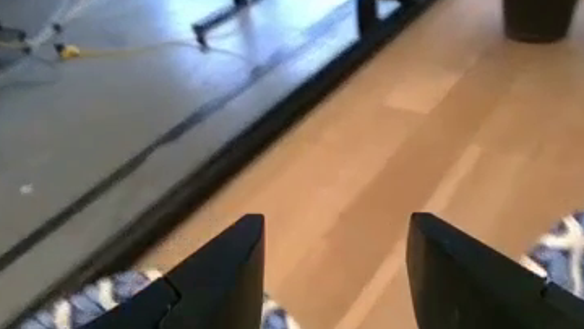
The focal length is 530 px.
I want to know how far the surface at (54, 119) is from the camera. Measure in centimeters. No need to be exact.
238
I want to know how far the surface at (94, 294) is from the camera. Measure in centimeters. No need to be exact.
30
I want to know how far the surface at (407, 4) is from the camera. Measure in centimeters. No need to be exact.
63
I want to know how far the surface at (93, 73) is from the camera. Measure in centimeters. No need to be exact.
271
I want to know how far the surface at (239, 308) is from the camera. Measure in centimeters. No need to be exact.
8
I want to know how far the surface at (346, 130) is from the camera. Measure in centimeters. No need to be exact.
46
